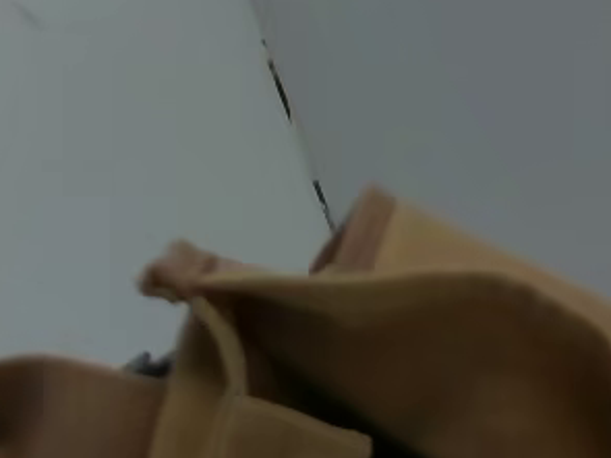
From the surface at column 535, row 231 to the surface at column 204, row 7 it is 296 mm.
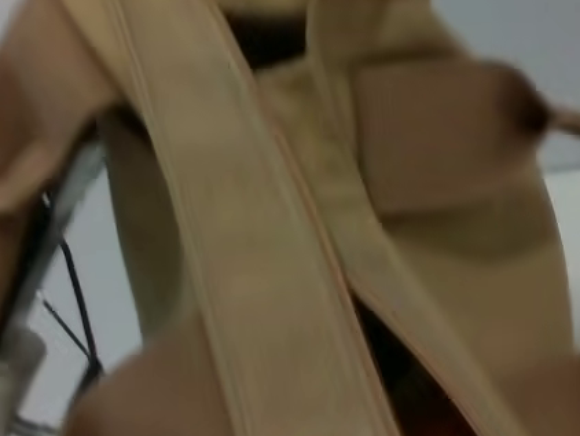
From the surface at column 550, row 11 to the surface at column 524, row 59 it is 61 mm.
